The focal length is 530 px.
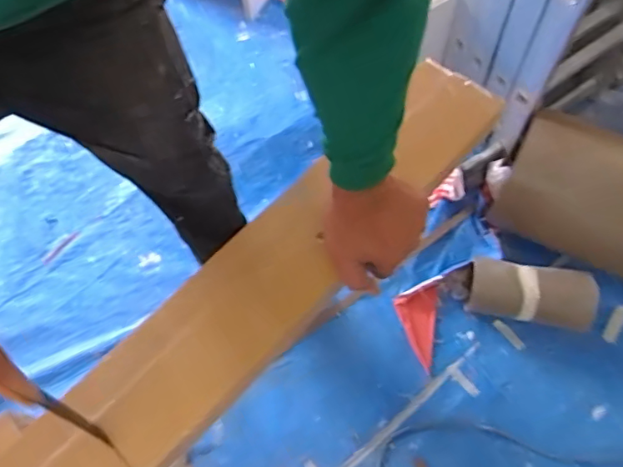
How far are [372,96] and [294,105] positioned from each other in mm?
1098

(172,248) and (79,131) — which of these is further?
(172,248)

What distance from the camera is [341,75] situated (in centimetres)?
39.3

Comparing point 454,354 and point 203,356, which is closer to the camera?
point 203,356

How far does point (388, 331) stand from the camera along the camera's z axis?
1211 millimetres

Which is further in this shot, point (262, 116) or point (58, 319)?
point (262, 116)

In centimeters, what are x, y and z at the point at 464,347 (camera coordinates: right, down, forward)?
(34.5, 25.7, 119.4)

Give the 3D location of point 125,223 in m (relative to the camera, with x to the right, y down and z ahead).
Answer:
(-0.480, -0.027, 1.365)

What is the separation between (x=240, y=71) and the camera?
1.555m

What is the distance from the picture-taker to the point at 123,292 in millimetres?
1311

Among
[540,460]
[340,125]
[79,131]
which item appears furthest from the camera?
[540,460]

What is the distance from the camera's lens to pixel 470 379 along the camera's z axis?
1159 millimetres

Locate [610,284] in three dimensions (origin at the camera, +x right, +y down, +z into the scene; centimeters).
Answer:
(68.4, 11.7, 120.6)

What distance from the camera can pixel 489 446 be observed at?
3.597ft

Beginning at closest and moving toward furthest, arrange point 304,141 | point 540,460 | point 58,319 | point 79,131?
1. point 79,131
2. point 540,460
3. point 58,319
4. point 304,141

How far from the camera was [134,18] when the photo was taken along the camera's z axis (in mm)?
534

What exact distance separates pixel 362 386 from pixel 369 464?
0.160 metres

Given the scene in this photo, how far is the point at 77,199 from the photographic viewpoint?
1416mm

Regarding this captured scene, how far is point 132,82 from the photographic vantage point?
0.585m

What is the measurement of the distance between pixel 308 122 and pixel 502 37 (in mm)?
554

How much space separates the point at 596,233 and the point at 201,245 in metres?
0.842

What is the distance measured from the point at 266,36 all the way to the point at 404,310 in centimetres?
95.1

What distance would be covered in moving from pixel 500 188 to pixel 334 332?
53.3 cm
